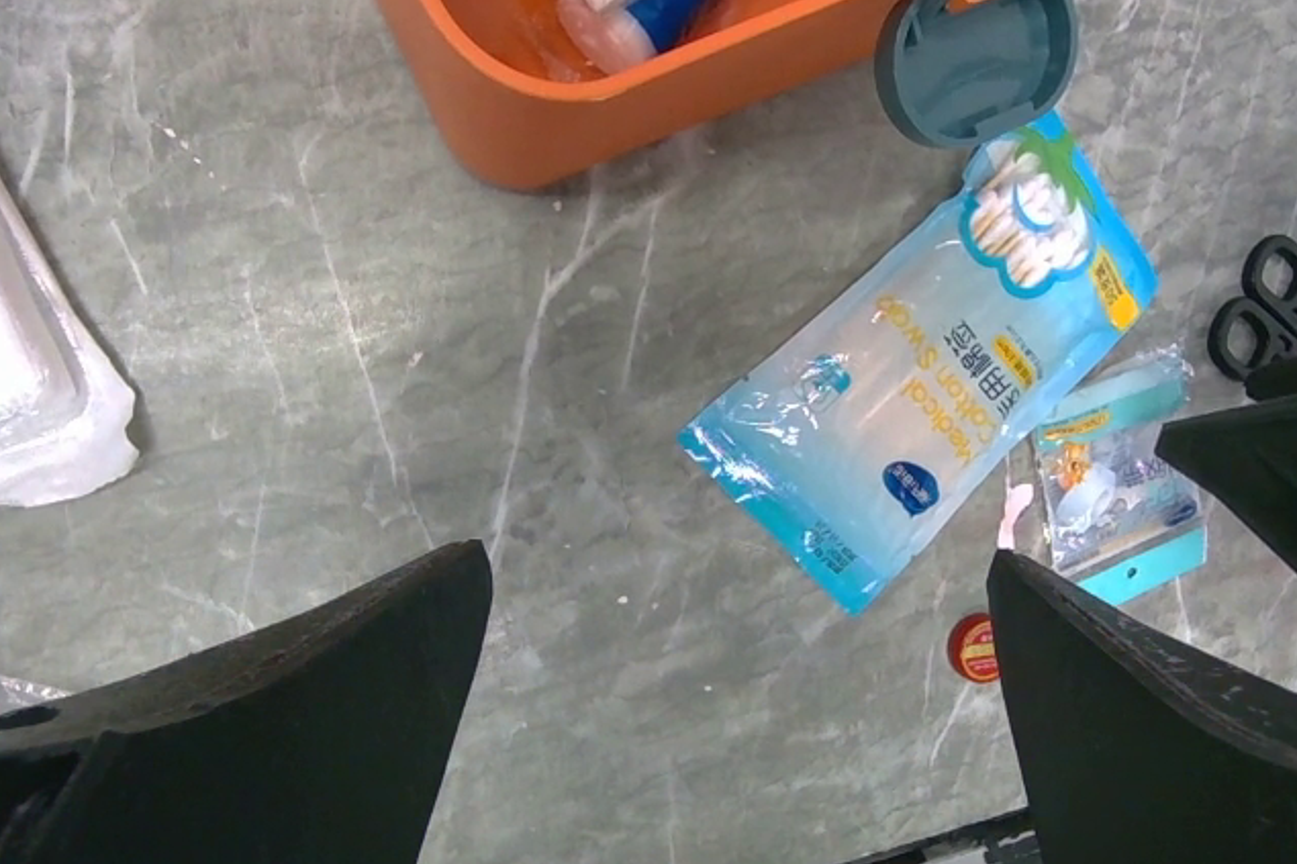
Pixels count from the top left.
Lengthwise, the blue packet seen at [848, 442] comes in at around 0.172 m.
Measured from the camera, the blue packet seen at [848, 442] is 0.300 m away.
